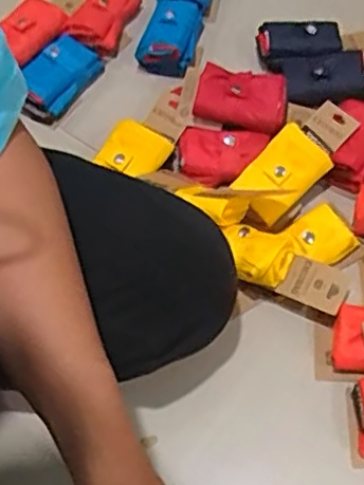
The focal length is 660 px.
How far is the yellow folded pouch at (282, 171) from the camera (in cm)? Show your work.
Edge pixels: (252, 216), (321, 147)
Physical size ≈ 9.8 cm
Size in pixels = √((321 - 252)² + (216 - 147)²) = 98 px
Depth = focal length · physical size / size in pixels = 660 · 9.8 / 98 = 66.0 cm
